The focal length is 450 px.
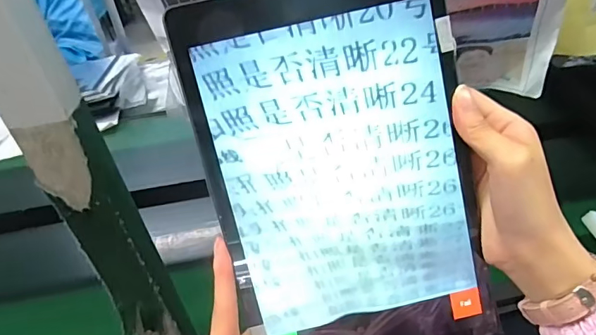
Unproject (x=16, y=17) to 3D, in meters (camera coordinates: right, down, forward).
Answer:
(-0.171, -0.090, 0.294)

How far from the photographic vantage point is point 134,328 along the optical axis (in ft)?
1.40

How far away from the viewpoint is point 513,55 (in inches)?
14.27

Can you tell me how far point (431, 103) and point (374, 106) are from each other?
0.120ft

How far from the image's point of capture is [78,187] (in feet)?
1.15

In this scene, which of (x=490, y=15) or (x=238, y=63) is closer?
(x=238, y=63)

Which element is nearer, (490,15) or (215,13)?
(215,13)

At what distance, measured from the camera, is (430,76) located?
11.09 inches

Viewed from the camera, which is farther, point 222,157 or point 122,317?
point 122,317

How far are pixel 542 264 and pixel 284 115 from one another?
0.18 meters

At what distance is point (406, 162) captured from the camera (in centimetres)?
28.8

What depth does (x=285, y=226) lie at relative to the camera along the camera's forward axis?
0.956 feet

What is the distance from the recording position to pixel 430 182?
29.0 cm

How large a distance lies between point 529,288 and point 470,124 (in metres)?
0.11

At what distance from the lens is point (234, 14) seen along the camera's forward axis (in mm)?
278

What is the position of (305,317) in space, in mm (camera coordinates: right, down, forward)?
(5, 102, 299)

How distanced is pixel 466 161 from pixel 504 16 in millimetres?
126

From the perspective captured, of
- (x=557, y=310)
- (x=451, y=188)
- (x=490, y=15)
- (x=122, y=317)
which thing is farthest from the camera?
(x=122, y=317)

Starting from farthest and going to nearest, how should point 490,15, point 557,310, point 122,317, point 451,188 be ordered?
point 122,317
point 490,15
point 451,188
point 557,310

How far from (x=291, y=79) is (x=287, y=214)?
85 millimetres

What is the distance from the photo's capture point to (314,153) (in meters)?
0.29

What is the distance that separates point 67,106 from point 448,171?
0.26 meters

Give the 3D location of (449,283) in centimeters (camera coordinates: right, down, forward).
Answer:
(10.4, 8.0, 29.8)
